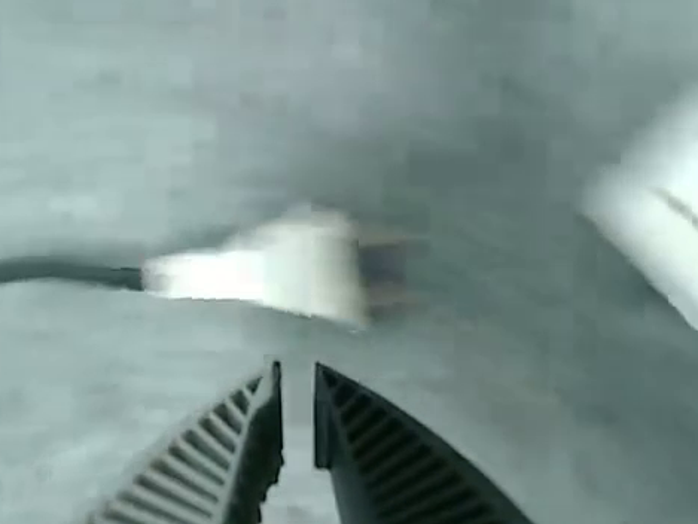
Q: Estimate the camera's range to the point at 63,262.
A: Around 14.4 cm.
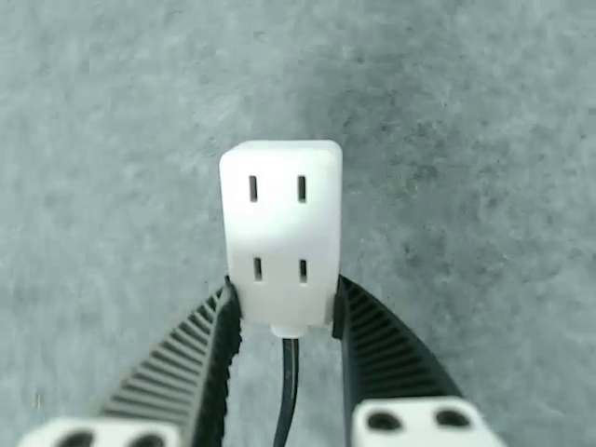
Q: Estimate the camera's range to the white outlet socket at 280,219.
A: Around 10.7 cm.
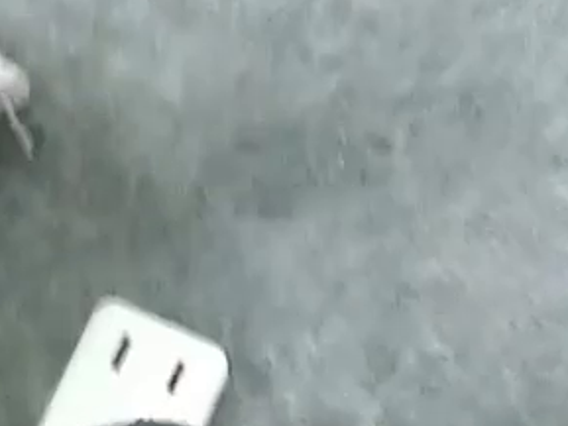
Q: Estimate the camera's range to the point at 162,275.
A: Around 21.0 cm.
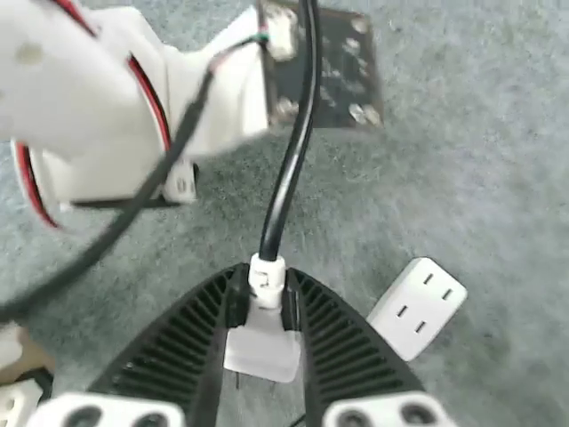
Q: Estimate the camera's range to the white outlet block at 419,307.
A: Around 22.8 cm.
